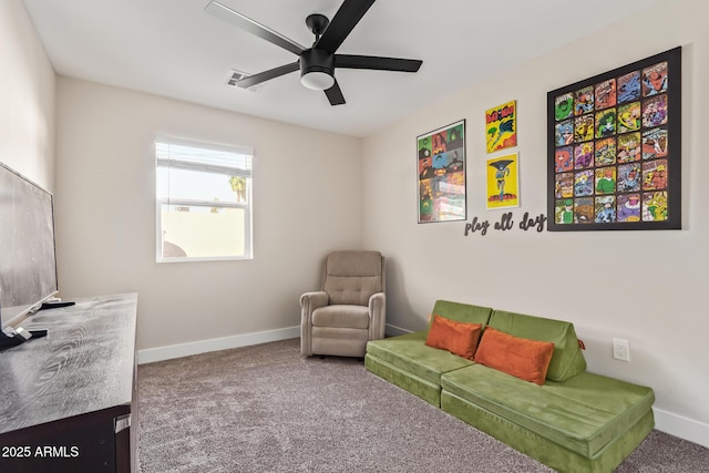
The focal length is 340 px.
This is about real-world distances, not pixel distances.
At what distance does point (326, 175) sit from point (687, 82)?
3303mm

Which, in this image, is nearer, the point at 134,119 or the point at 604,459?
the point at 604,459

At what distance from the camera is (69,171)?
9.74ft

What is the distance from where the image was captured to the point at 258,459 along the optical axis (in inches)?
71.9

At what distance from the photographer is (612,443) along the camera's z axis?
170cm

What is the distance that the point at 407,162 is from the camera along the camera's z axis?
3924mm

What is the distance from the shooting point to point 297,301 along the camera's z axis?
4117 mm

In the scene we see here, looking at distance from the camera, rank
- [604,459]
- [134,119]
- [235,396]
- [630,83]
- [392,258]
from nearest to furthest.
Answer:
1. [604,459]
2. [630,83]
3. [235,396]
4. [134,119]
5. [392,258]

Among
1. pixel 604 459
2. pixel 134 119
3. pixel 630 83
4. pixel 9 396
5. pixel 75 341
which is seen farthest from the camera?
pixel 134 119

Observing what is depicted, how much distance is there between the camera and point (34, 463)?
0.76 metres

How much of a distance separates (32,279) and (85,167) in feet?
6.09

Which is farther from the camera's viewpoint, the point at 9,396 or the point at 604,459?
the point at 604,459

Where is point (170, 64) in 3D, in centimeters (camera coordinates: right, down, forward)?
(-146, -136, 273)

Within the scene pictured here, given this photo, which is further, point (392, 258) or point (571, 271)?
point (392, 258)

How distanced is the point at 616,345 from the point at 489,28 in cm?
225

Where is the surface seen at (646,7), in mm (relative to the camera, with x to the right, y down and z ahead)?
(1783, -1400, 2105)

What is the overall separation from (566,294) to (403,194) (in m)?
1.98

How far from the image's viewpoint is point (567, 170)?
2.48 m

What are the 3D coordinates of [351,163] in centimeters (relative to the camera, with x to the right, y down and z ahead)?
(-4, -98, 460)

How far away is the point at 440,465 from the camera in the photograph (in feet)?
5.80

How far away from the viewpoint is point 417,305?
3781 millimetres

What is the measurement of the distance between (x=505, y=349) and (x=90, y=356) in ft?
7.75

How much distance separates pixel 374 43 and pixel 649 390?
9.29 feet
